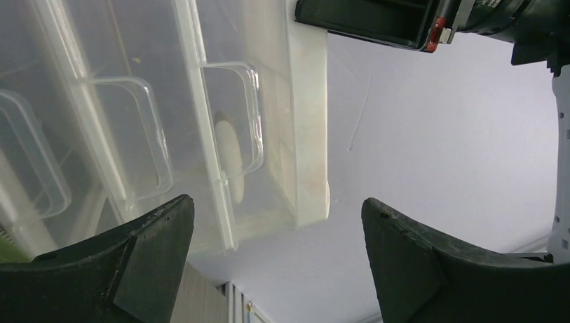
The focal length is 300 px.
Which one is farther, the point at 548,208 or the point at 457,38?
the point at 548,208

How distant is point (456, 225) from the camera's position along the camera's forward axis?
0.60m

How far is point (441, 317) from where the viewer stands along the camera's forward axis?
0.246ft

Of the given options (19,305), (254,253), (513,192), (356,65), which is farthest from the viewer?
(513,192)

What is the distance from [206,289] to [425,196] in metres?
0.41

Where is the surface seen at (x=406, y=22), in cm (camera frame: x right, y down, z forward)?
(8.2, -9.3, 20.4)

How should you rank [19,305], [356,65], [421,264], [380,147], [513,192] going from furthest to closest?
1. [513,192]
2. [380,147]
3. [356,65]
4. [421,264]
5. [19,305]

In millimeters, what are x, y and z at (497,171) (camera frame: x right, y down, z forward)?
(394, 19, 561)

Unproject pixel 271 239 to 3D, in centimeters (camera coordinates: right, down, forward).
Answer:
(-2.4, 13.7, 53.4)

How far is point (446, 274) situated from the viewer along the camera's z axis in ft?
0.24

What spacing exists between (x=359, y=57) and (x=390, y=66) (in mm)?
50

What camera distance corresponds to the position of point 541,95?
19.79 inches

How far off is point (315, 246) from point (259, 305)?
0.607 feet

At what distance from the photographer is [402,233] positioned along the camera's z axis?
9.9cm

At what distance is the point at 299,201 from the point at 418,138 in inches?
12.33

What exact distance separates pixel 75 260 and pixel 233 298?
534 millimetres

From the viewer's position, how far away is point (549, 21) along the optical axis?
22.3 centimetres

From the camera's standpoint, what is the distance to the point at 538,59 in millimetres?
251

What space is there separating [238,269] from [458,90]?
0.48 meters

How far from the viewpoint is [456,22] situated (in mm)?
192

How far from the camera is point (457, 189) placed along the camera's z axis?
561 mm

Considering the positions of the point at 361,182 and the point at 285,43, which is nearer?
the point at 285,43
